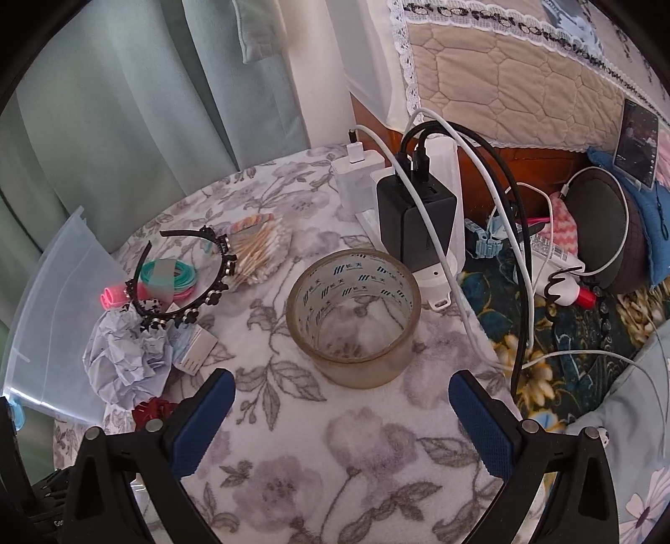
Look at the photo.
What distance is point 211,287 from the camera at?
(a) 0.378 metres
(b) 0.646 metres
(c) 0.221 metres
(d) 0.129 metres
c
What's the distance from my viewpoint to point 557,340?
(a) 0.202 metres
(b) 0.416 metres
a
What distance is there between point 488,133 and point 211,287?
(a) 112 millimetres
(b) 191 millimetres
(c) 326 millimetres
c
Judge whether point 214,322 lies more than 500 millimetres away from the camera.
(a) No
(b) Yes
a
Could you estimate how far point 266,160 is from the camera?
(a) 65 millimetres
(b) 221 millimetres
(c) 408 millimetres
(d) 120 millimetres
c
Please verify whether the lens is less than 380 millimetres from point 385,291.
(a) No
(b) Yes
b
